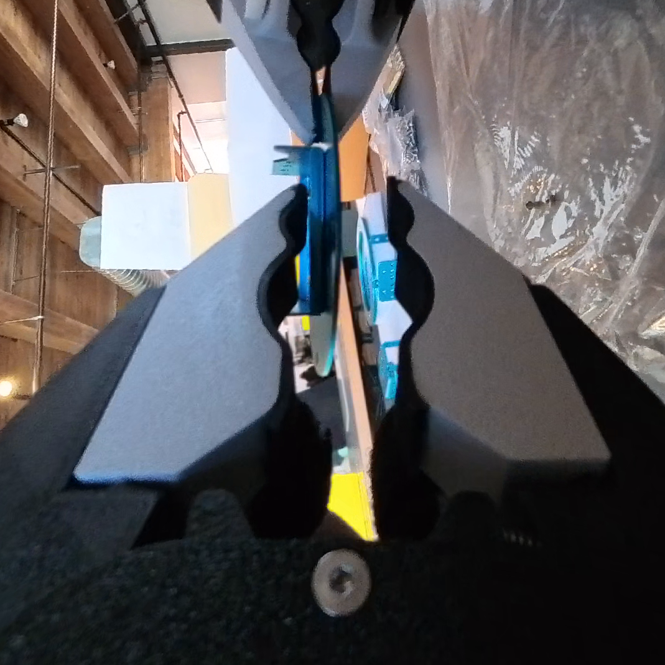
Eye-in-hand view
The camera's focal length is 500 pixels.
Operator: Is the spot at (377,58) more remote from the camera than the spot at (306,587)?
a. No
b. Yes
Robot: b
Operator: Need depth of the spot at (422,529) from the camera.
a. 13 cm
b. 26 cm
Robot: b
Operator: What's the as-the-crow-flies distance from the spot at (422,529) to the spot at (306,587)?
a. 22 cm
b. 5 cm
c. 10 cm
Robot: a
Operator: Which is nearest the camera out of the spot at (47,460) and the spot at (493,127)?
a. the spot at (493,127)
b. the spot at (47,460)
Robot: b
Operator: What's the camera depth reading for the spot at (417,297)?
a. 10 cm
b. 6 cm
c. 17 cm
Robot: a
